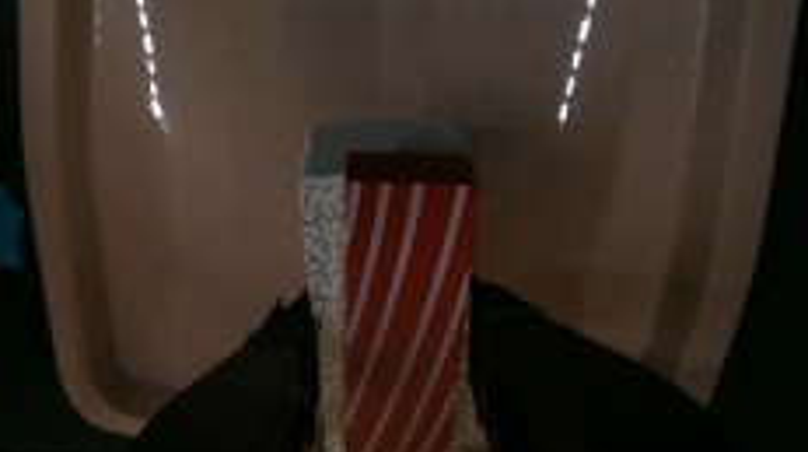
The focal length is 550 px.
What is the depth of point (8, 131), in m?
0.189
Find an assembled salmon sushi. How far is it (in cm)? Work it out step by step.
Position in the image: (407, 324)
Edge pixels: (320, 324), (466, 324)
Apparent size = 466 − 320 = 146 px
Actual size ≈ 3.3 cm
Depth = focal length × actual size ÷ apparent size = 550 × 3.3 ÷ 146 = 12.4 cm
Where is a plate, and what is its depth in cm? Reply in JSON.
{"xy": [159, 113], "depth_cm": 17.9}
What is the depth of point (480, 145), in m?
0.166
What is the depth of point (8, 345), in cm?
21.1
